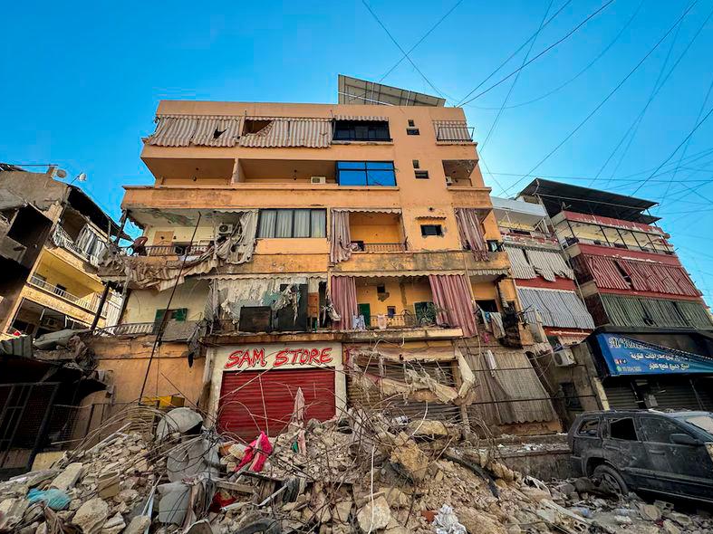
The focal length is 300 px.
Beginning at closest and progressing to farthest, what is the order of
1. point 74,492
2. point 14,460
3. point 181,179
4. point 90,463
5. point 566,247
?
point 74,492
point 90,463
point 14,460
point 181,179
point 566,247

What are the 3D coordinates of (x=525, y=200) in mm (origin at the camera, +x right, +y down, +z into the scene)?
(14012, -5527, 25224)

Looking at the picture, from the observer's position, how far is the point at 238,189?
54.0 ft

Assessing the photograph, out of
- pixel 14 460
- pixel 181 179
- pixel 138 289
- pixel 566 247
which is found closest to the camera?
pixel 14 460

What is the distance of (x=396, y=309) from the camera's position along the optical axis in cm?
1572

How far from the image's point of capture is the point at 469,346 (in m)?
13.7

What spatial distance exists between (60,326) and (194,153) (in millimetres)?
15446

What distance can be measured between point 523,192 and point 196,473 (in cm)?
2780

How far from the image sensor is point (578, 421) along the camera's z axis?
7886 millimetres

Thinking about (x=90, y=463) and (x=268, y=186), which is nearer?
(x=90, y=463)

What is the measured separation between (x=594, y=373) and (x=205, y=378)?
1597cm

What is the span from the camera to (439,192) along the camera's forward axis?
17.8 m

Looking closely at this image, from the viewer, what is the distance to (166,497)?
469 cm

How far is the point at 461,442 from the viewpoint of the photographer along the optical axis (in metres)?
7.41

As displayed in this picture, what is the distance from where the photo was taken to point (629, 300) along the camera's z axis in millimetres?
20075

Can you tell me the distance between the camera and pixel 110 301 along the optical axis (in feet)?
86.3

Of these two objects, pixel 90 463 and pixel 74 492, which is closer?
pixel 74 492

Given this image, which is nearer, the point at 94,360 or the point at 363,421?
the point at 363,421

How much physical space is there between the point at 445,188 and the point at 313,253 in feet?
28.8

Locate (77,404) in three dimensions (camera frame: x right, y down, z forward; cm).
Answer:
(-1080, 530, 1175)

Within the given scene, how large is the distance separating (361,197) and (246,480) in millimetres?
14181

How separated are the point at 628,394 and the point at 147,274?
2203 centimetres

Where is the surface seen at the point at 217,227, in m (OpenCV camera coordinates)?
(-7.72, -2.21, 16.95)
